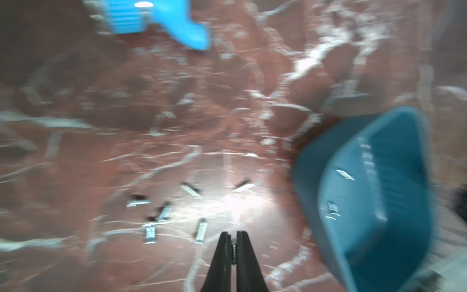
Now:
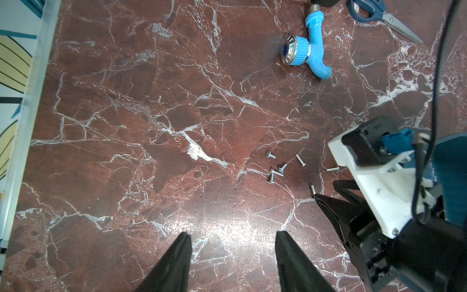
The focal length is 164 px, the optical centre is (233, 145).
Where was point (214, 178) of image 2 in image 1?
[41, 271]
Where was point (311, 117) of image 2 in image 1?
[197, 119]
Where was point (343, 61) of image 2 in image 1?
[237, 9]
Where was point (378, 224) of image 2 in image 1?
out of view
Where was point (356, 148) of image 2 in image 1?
moved
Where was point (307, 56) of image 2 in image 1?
[144, 10]
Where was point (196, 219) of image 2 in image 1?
out of view
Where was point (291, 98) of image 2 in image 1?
[151, 96]
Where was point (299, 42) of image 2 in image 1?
out of view
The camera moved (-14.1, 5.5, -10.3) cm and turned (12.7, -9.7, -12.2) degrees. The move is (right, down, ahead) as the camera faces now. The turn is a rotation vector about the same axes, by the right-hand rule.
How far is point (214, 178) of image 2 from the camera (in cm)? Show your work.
Same point in image 1: (41, 271)
Lens distortion: small, but non-square pixels can throw off triangulation
Estimated depth ≈ 25.8 cm
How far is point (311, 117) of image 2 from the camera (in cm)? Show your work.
Same point in image 1: (197, 119)
Lens distortion: small
Without the rotation = (197, 119) rotated by (-12.7, 9.7, 12.2) degrees = (228, 152)
Disparity in x = 228 - 311 = -83 px
Pixels from centre = 228 - 233 = -5 px
Depth = (focal length · move right - pixels from centre · move ahead) / disparity = (164 · (-14.1) - (-5) · (-10.3)) / (-83) = (-2312.4 - 51.5) / (-83) = -2363.9 / (-83) = 28.5 cm
